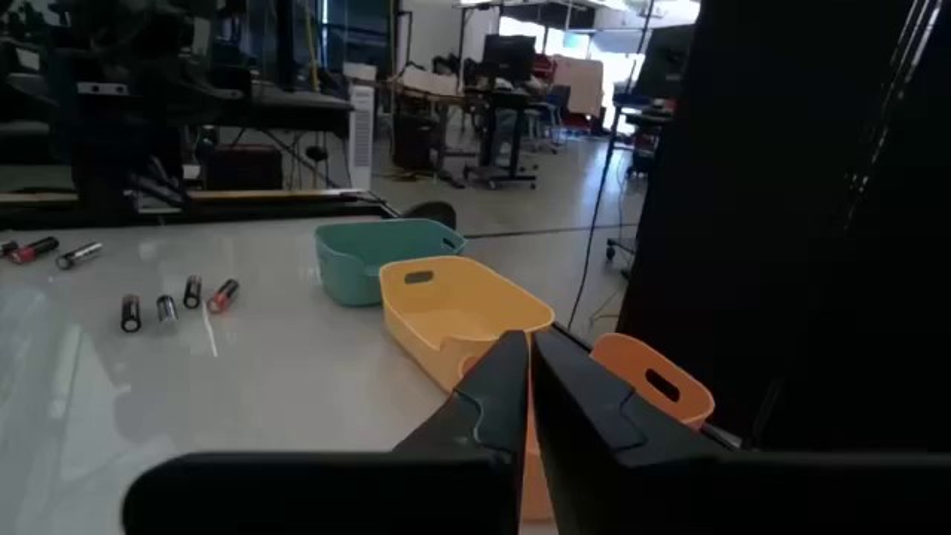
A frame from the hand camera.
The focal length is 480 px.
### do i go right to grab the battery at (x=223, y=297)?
Nope.

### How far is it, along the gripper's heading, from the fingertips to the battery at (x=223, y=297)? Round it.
About 12 inches.

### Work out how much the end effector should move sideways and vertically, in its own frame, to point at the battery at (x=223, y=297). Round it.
10 inches to the left and 5 inches down.

